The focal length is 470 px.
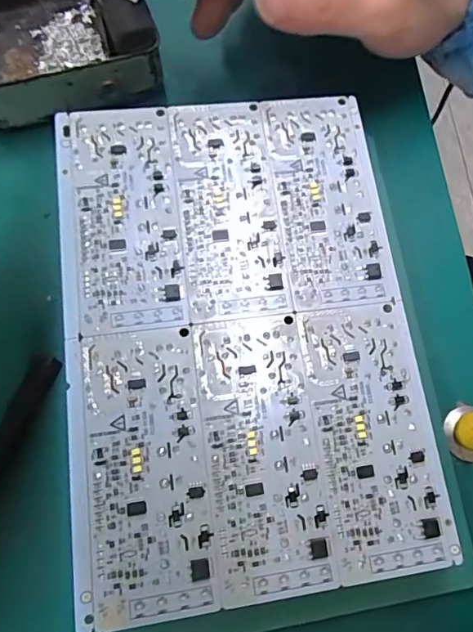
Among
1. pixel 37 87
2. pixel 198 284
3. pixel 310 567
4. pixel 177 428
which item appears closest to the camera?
pixel 310 567

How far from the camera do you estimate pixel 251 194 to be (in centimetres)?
21.5

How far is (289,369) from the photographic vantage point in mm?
186

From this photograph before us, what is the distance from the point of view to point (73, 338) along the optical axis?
193 millimetres

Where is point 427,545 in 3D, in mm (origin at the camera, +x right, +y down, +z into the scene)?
(70, 84, 157)

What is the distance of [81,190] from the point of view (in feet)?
0.710

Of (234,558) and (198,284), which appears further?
(198,284)

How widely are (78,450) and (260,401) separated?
0.069 meters

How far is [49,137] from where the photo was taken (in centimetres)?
26.0

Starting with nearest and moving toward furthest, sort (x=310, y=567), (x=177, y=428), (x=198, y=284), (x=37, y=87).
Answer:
(x=310, y=567) → (x=177, y=428) → (x=198, y=284) → (x=37, y=87)

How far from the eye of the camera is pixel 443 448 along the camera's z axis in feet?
0.640

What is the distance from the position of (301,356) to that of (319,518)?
63 mm

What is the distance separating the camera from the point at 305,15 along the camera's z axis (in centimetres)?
21.1

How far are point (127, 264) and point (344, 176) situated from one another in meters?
0.103

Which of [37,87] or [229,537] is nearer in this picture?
[229,537]

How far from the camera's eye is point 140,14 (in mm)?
239

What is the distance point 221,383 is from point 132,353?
0.120 feet

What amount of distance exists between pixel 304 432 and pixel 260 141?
0.133 m

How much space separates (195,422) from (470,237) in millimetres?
1037

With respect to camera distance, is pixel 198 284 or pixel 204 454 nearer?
pixel 204 454

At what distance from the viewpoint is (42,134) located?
0.852 ft

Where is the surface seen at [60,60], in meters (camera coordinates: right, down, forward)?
(-0.086, -0.125, 0.266)

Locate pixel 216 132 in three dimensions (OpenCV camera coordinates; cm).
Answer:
(-0.7, -8.0, 22.5)
